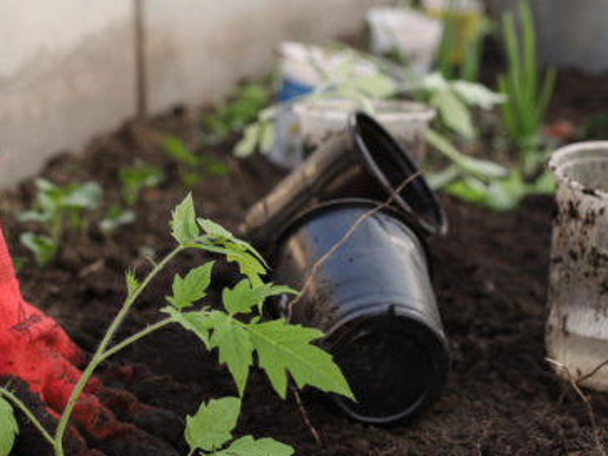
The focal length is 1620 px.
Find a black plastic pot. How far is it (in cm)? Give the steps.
Pixel: (368, 306)
Edge pixels: (321, 206), (415, 415)
Span in the image = √((415 − 321)² + (415 − 206)²) = 229 px
Actual span ≈ 10.6 cm
Depth = focal length × actual span ÷ span in the image = 1620 × 10.6 ÷ 229 = 75.0 cm
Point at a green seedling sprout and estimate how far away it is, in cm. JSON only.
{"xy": [179, 309], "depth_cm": 65.8}
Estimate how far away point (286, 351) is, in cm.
61.2
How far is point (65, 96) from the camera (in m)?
1.146
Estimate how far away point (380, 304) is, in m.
0.737
